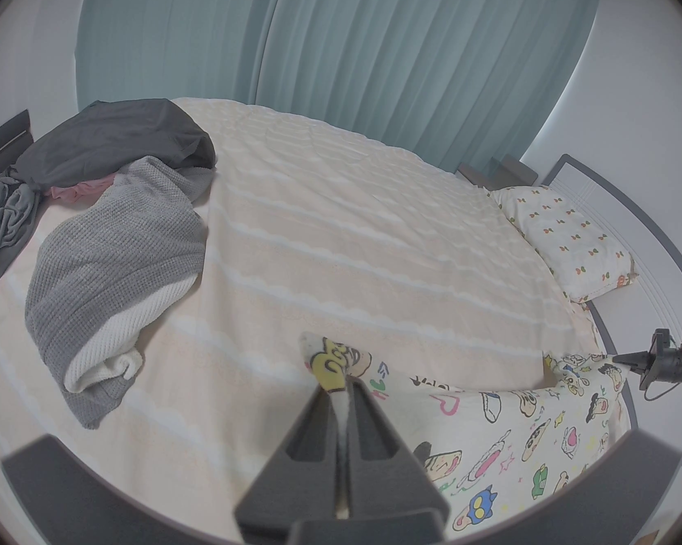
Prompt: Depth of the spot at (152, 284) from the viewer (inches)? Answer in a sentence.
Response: The depth of the spot at (152, 284) is 5.5 inches.

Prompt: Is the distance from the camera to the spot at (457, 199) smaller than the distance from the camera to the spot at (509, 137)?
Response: yes

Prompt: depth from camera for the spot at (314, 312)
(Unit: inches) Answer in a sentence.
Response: The spot at (314, 312) appears at a camera distance of 8.3 inches.

